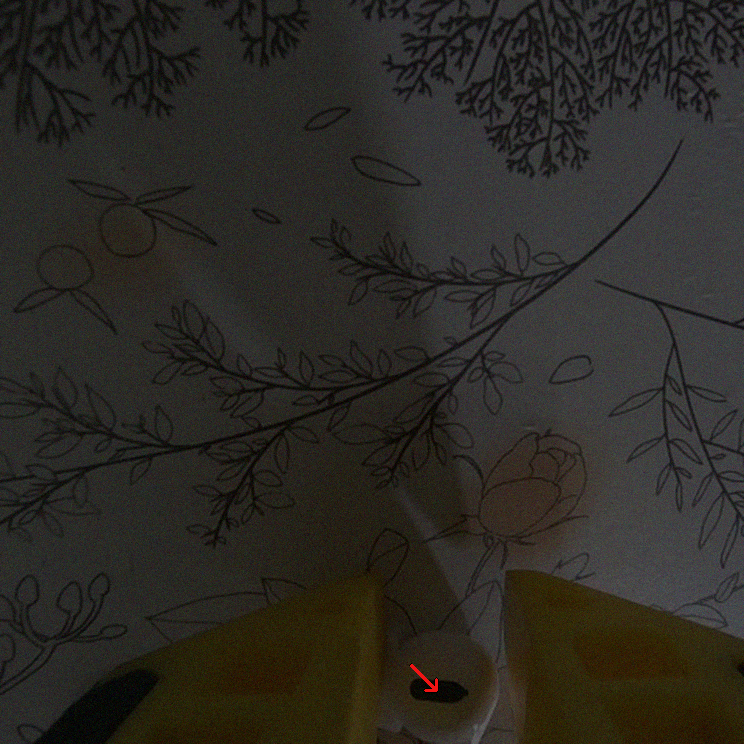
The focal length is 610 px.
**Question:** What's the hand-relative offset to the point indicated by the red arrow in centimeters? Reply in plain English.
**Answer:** I'd say 0.2 centimeters to the left, 1.1 centimeters down and 0.7 centimeters back.

